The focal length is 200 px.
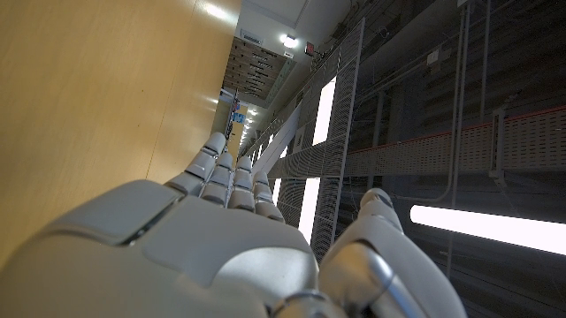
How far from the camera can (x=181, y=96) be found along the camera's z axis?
475mm

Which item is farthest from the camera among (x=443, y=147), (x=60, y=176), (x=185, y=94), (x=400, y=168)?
(x=400, y=168)

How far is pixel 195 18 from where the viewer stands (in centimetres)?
44.7

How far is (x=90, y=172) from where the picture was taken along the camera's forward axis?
0.225 meters

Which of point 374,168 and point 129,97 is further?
point 374,168

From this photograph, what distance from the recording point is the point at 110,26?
0.673 ft

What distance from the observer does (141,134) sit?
323mm

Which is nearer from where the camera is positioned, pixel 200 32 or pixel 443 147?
pixel 200 32

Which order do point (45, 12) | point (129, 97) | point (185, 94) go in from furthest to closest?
point (185, 94) → point (129, 97) → point (45, 12)

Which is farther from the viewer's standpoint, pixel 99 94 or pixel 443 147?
pixel 443 147

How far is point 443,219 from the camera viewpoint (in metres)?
1.477

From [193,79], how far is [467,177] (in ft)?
6.867

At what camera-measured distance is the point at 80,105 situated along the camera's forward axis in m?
0.191

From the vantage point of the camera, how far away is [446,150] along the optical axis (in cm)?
176.0

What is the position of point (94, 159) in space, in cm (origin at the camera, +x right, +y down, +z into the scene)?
(-21.4, -0.5, 22.6)

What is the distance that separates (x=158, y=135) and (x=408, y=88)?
3.175m

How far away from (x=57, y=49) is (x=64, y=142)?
0.075m

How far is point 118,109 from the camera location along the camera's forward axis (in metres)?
0.249

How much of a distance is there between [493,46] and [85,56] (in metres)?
2.694

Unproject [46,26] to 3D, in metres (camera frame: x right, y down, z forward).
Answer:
(-0.171, -0.094, 0.145)

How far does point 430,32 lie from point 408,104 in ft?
2.539

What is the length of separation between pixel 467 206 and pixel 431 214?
27.8 centimetres

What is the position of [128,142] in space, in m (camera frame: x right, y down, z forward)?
(-0.222, -0.029, 0.289)
